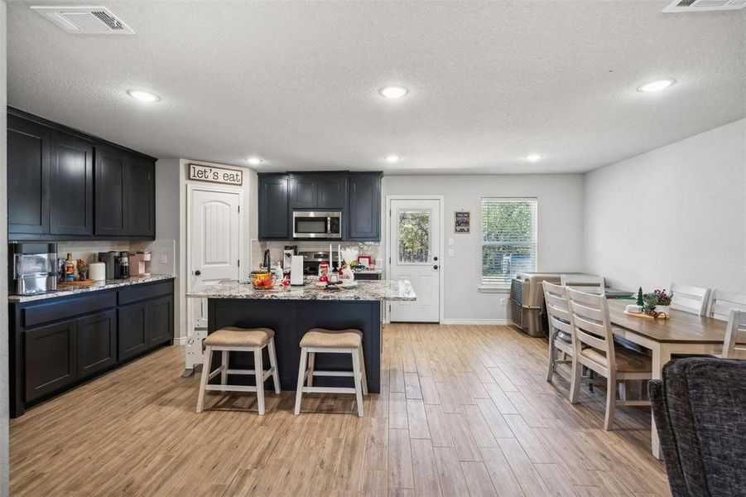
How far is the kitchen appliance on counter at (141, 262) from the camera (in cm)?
429.7
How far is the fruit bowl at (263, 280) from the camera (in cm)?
309.2
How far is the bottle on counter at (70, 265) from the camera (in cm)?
349.0
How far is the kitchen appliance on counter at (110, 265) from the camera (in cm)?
401.6
